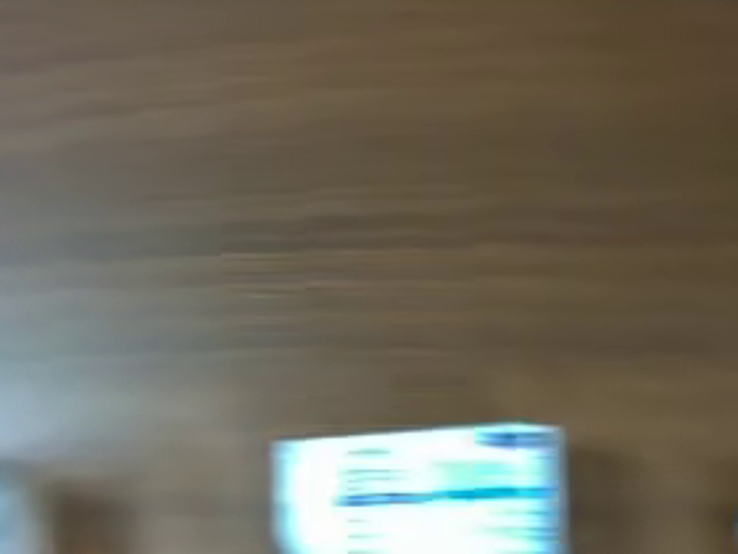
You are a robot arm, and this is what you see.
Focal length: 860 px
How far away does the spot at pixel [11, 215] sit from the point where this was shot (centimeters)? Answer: 37.3 cm from the camera.
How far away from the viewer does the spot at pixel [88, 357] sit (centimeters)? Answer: The camera is 34.1 cm from the spot at pixel [88, 357].
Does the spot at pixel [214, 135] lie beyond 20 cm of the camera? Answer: Yes
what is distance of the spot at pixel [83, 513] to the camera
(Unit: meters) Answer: I'd say 0.318 m.
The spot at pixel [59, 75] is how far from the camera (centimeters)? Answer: 39.3 cm, roughly.
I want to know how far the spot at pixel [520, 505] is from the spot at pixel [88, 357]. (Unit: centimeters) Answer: Close to 18.3 cm.
